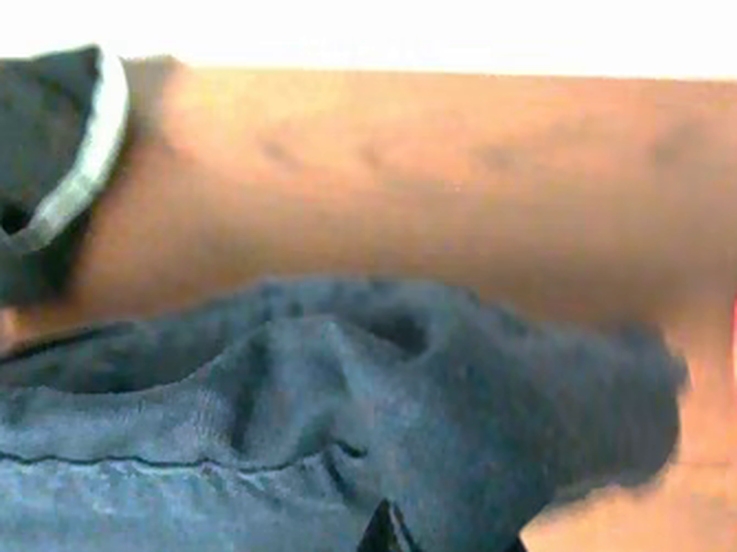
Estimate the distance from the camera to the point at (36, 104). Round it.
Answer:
~64 cm.
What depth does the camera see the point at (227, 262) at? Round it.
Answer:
~60 cm.
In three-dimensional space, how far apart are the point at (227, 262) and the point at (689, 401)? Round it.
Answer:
~37 cm.
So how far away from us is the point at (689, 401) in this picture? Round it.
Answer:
~46 cm.
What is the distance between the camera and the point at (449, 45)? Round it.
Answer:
~61 cm.
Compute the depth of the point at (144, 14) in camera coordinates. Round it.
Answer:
~68 cm.
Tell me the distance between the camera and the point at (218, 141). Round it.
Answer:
~66 cm.
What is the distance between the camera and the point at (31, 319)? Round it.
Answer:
~62 cm.
